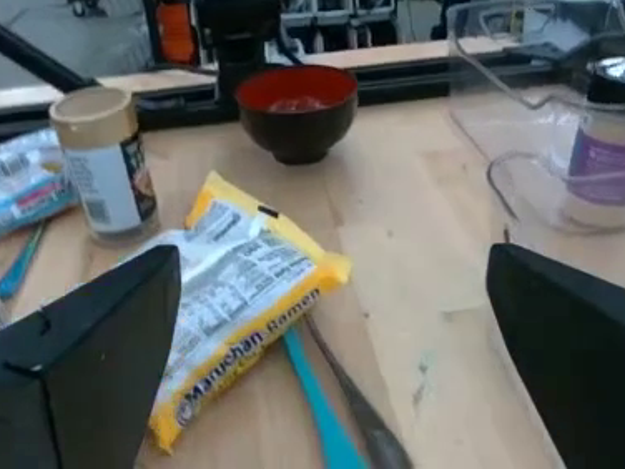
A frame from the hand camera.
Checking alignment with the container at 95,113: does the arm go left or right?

Left.

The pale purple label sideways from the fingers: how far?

Right 204 mm.

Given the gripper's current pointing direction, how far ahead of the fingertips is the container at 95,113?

264 mm.

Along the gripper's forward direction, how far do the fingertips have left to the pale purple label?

244 mm.

